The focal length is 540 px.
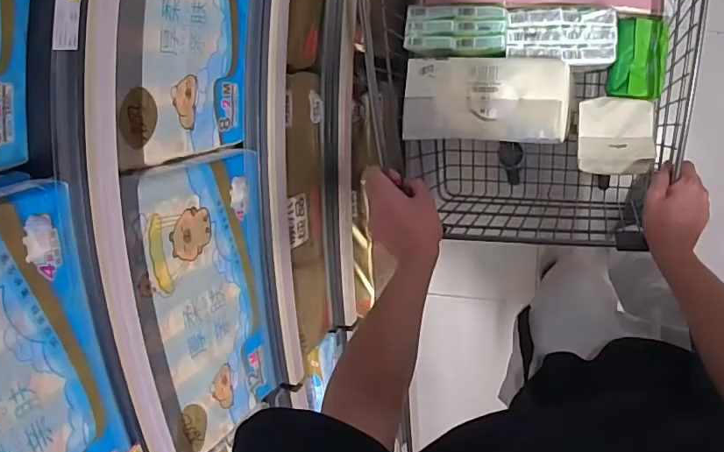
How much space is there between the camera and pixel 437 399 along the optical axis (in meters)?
1.520

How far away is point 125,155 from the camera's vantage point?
0.616m

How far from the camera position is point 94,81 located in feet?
1.634

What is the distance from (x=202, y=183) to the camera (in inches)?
29.40

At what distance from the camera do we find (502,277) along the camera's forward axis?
145.6cm

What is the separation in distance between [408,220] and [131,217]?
1.121 ft

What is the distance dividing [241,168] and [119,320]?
1.122ft

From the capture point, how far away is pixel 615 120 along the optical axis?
630mm

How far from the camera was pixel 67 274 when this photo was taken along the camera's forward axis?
0.532 metres

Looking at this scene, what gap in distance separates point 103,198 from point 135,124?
13.4 cm

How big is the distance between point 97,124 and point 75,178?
67 mm

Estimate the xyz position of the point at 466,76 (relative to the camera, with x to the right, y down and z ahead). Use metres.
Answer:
(0.127, -0.189, 0.654)

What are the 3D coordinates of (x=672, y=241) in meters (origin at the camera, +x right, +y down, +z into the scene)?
(0.338, 0.019, 0.523)

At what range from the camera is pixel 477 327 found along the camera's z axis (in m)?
1.508

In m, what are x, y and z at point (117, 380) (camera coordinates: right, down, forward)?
(-0.308, 0.180, 0.589)

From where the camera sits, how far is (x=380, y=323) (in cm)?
52.1

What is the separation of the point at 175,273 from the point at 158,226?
0.074m
